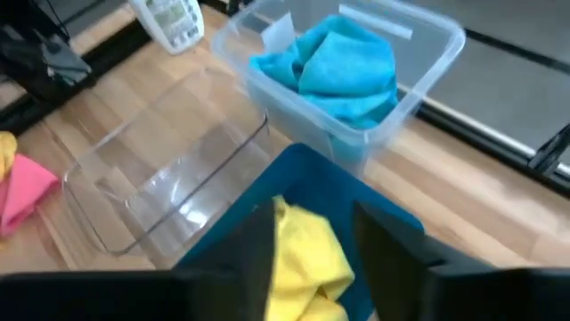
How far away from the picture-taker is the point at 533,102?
4.564 feet

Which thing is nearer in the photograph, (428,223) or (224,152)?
(428,223)

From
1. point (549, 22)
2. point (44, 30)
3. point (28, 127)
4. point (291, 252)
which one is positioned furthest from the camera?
point (549, 22)

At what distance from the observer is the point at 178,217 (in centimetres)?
41.6

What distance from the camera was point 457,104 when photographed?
1448mm

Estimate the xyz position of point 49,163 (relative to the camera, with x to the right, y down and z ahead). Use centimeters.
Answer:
(-42.0, 0.3, 50.4)

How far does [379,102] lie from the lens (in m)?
0.330

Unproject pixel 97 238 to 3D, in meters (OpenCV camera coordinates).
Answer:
(-0.279, 0.111, 0.419)

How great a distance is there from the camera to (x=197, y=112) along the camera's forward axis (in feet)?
1.667

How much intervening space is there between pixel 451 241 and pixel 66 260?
51.8 centimetres

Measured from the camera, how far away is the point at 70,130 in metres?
0.535

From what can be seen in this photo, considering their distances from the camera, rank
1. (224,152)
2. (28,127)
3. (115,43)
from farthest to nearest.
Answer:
(115,43) → (28,127) → (224,152)

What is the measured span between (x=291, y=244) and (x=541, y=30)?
6.830 ft

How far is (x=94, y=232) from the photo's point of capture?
16.73 inches

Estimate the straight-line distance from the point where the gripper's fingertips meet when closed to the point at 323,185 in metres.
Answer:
0.295

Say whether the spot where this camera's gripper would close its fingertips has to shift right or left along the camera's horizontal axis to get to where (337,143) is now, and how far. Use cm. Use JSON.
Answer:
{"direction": "right", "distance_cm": 4.5}

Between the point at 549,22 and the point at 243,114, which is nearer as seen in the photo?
the point at 243,114

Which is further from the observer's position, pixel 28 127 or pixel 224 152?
pixel 28 127

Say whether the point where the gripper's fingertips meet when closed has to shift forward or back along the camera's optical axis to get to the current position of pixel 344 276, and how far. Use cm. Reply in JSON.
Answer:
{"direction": "forward", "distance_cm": 21.1}

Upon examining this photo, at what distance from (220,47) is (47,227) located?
15.09 inches

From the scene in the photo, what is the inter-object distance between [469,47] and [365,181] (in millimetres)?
1659

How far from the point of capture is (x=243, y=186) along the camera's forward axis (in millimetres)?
424

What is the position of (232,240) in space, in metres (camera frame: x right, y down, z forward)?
(-0.014, 0.020, 0.073)

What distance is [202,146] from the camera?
1.544 ft

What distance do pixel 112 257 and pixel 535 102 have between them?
179.7cm

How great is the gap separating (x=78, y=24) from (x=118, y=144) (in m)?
2.486

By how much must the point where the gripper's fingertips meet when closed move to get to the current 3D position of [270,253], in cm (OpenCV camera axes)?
(-1.6, 1.0, -1.8)
